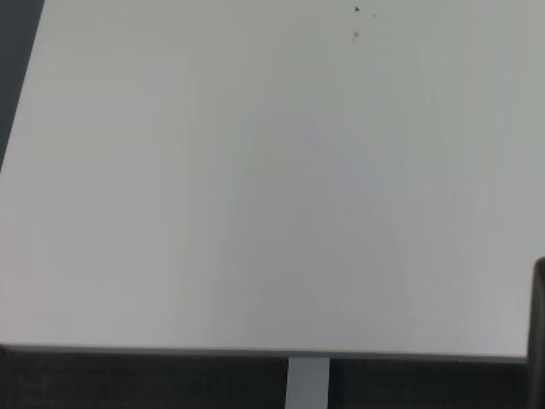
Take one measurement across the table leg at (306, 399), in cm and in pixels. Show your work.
Actual size ≈ 5.8 cm
Endpoints: (286, 399), (327, 401)
Apparent size = √((327 - 286)² + (401 - 399)²) = 41 px
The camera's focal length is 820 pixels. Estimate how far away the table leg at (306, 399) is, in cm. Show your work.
Depth = focal length · actual size / apparent size = 820 · 5.8 / 41 = 116.0 cm
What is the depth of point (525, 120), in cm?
53.1
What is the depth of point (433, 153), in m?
0.522
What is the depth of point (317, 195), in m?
0.511
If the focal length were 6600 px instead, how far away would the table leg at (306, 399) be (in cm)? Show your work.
Depth = focal length · actual size / apparent size = 6600 · 5.8 / 41 = 933.7 cm
